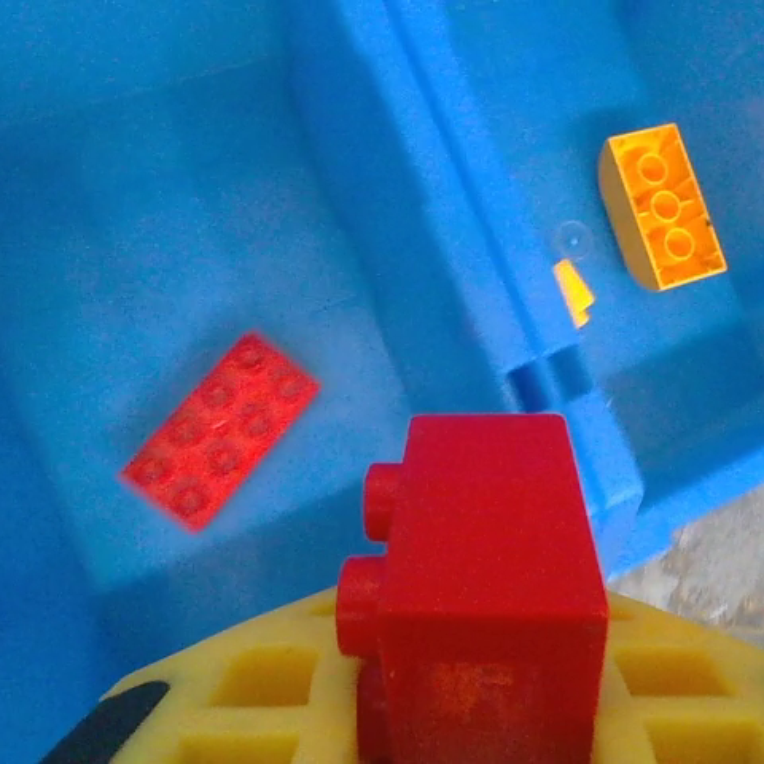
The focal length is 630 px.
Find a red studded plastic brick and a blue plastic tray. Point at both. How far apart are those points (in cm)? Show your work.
Red studded plastic brick: pixel (199, 457), depth ≈ 20.5 cm
Blue plastic tray: pixel (350, 179), depth ≈ 21.1 cm
Gap in the image plane ≈ 10.6 cm
Depth gap = 21.1 - 20.5 = 0.6 cm
Straight-line distance = √(gap in the image plane² + depth gap²) = √(10.6² + 0.6²) = 10.6 cm
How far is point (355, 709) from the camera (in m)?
0.059
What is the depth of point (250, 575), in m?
0.222
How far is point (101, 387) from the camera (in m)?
0.219
